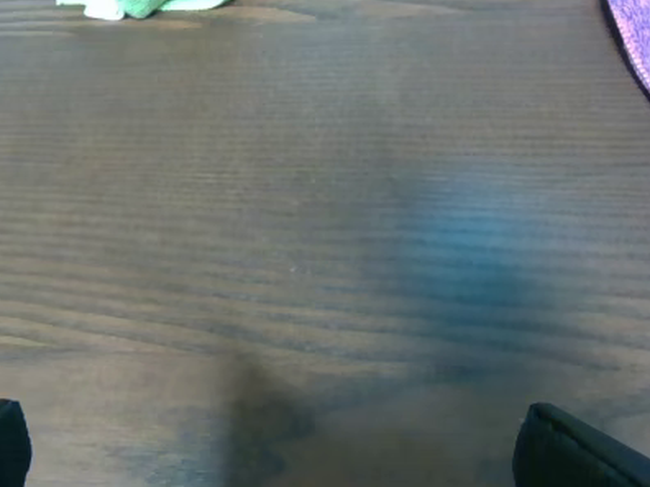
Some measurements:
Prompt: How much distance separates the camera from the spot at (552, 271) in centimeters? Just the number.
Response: 20.0

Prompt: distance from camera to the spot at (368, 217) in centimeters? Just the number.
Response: 21.5

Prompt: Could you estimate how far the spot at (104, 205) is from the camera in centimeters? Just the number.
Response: 22.5

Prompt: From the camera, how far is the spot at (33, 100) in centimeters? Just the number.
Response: 26.0

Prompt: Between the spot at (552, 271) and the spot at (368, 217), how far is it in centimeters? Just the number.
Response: 6.9

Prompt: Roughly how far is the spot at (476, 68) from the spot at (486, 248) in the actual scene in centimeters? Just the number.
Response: 9.5

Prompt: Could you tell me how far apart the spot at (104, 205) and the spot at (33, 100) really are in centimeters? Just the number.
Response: 8.6

